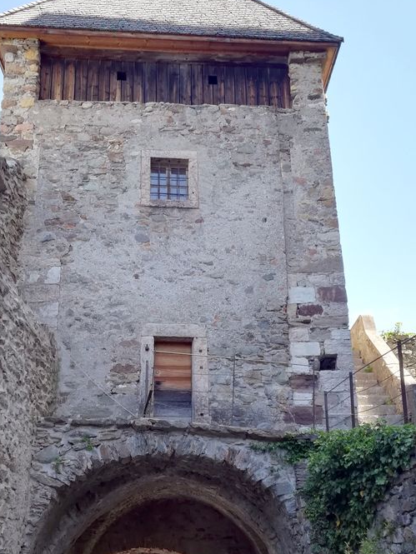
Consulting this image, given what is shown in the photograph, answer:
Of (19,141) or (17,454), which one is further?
(19,141)

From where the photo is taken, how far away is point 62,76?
32.6 ft

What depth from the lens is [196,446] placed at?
23.0ft

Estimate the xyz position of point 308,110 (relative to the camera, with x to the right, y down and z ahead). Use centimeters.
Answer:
(143, -238, 994)

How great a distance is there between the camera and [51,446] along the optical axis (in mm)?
6725

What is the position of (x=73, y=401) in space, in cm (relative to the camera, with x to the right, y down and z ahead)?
(-159, 147, 785)

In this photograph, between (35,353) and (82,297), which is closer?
(35,353)

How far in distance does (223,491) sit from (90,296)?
9.73 feet

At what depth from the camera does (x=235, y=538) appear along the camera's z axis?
34.5ft

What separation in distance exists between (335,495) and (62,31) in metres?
7.23

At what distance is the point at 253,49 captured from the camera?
1008 cm

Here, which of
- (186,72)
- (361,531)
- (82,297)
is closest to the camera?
(361,531)

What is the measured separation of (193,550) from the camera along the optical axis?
10.4 meters

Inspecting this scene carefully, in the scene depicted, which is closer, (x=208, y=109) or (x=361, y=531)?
(x=361, y=531)

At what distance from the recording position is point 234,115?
32.3ft

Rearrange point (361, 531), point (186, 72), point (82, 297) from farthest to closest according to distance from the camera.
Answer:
point (186, 72) > point (82, 297) > point (361, 531)

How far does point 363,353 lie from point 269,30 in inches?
200

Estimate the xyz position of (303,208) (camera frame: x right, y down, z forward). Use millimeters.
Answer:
(1284, -918, 9269)

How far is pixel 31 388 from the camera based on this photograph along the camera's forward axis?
264 inches

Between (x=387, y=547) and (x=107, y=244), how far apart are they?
16.6ft

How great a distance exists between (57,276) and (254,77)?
4253 mm

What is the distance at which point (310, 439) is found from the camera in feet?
23.4

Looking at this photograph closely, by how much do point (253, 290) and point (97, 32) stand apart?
14.1 feet
